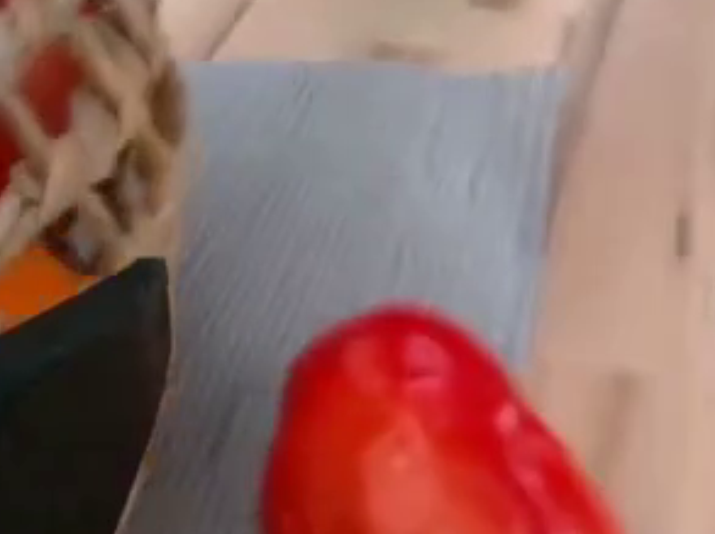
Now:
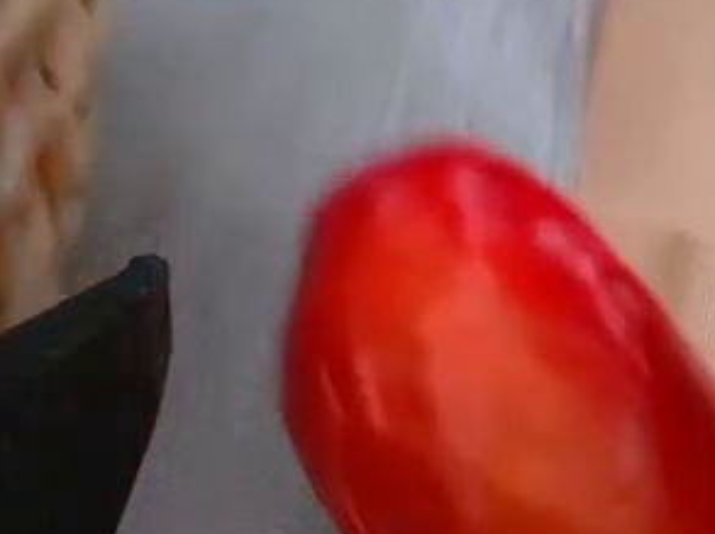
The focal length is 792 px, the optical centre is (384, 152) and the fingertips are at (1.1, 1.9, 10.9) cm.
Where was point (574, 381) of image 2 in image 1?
[483, 517]
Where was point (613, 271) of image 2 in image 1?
[528, 425]
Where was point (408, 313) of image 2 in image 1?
[355, 454]
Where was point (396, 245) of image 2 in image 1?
[351, 397]
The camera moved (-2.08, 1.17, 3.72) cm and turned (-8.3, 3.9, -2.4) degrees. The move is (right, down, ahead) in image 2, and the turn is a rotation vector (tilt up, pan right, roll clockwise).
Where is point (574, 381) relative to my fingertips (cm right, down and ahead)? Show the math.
Same point in image 1: (483, 517)
Lens distortion: small
With the camera's turn undone = (483, 517) rotated by (8.3, -3.9, 2.4) degrees = (413, 387)
Parallax in x = 413 - 574 = -161 px
Pixels from centre = 413 - 384 = 29 px
Depth = (focal length * move right - pixels from centre * move ahead) / parallax = (792 * (-2.08) - 29 * 3.72) / (-161) = (-1647.36 - 107.88) / (-161) = -1755.24 / (-161) = 10.9 cm
Right of the camera = (x - centre x) * depth / focal length = (574 - 384) * 10.9 / 792 = 2.6 cm
Down from the camera = (y - centre y) * depth / focal length = (381 - 152) * 10.9 / 792 = 3.2 cm
From the fingertips = (right, down, depth) - fingertips = (2.6, 3.2, 10.9) - (1.1, 1.9, 10.9) = (1.5, 1.3, 0.0) cm
If I closed now, would that point be between the fingertips? maybe
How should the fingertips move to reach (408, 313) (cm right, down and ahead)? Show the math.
Same point in image 1: (355, 454)
Lens distortion: small
With the camera's turn undone = (355, 454) rotated by (8.3, -3.9, 2.4) degrees = (293, 327)
Parallax in x = 293 - 408 = -115 px
Pixels from centre = 293 - 384 = -91 px
Depth = (focal length * move right - pixels from centre * move ahead) / parallax = (792 * (-2.08) - (-91) * 3.72) / (-115) = (-1647.36 - (-338.52)) / (-115) = -1308.84 / (-115) = 11.4 cm
Right of the camera = (x - centre x) * depth / focal length = (408 - 384) * 11.4 / 792 = 0.3 cm
Down from the camera = (y - centre y) * depth / focal length = (313 - 152) * 11.4 / 792 = 2.3 cm
From the fingertips = (right, down, depth) - fingertips = (0.3, 2.3, 11.4) - (1.1, 1.9, 10.9) = (-0.8, 0.4, 0.5) cm
If I closed now, would that point be between the fingertips? yes
